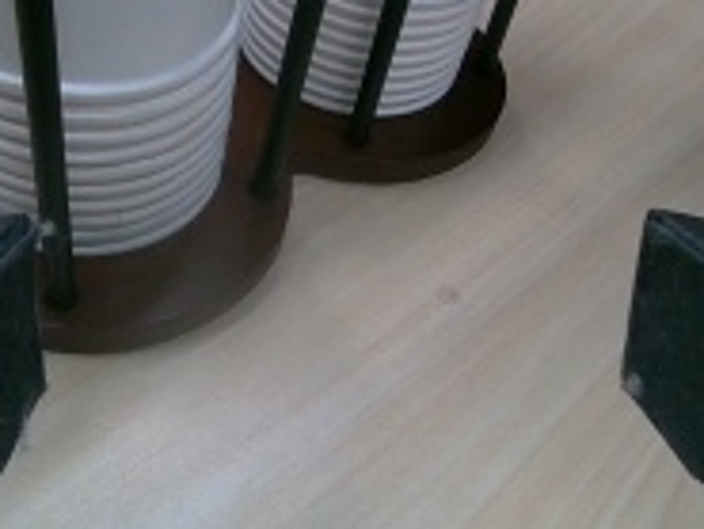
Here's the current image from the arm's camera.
Q1. What is the distance between the camera and the spot at pixel [519, 256]? Reply in plain English.
A1. Estimated at 24.9 centimeters.

Q2. Is the spot at pixel [622, 428] or is the spot at pixel [477, 127] the farther one from the camera? Reply in plain English.
A2. I'd go with the spot at pixel [477, 127].

Q3. camera to the spot at pixel [439, 412] distance pls
Reply in plain English.
A3. I'd estimate 20.9 centimeters.

Q4. the depth at the spot at pixel [561, 508]? Reply in plain English.
A4. Around 20.0 centimeters.

Q5. What's the distance between the spot at pixel [561, 508] and the spot at pixel [477, 127]? Reply in plain English.
A5. Estimated: 12.0 centimeters.

Q6. Need depth of the spot at pixel [614, 519] from the camera. Reply in plain English.
A6. Roughly 20.2 centimeters from the viewpoint.

